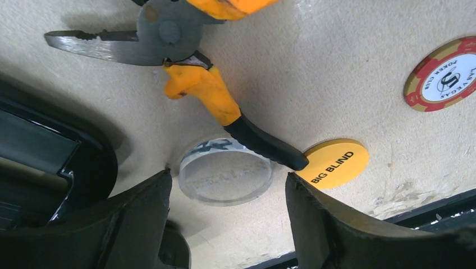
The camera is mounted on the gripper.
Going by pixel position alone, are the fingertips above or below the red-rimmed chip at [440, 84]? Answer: Below
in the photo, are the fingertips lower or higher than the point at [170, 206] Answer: Higher
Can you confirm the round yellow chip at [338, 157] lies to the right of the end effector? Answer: Yes
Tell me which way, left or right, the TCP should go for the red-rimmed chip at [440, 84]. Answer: Right
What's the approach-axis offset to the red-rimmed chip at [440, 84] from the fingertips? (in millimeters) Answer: 17 mm
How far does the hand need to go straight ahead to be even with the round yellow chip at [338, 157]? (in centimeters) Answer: 0.9 cm
